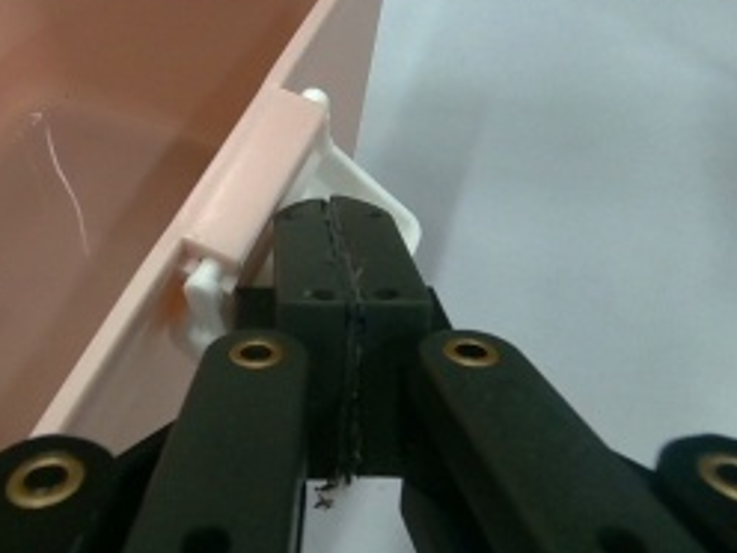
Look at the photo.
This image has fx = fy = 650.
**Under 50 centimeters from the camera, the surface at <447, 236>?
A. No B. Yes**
B

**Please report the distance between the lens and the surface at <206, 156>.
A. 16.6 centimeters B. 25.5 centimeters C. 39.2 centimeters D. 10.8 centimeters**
B

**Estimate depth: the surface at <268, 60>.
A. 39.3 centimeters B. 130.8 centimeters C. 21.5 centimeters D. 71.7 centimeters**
C

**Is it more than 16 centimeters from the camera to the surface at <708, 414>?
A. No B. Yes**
B

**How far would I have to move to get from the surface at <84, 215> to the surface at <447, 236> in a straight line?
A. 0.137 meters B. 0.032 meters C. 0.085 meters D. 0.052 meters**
A

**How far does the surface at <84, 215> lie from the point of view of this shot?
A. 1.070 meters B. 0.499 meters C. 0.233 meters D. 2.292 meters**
C

